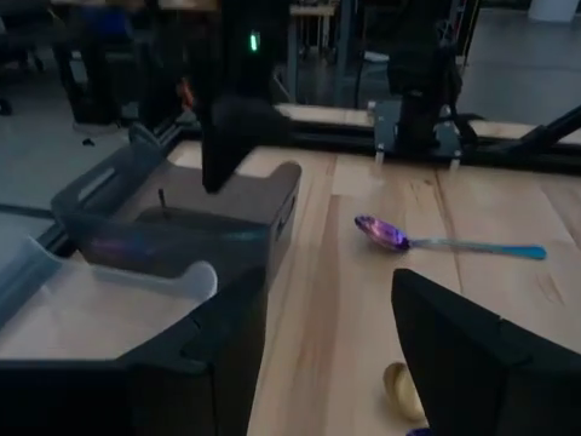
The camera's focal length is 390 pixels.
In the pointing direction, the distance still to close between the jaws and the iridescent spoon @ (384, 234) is 11.3 in.
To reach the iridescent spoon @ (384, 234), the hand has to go right.
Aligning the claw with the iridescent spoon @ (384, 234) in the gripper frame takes 3.0 in right and 3.9 in down.
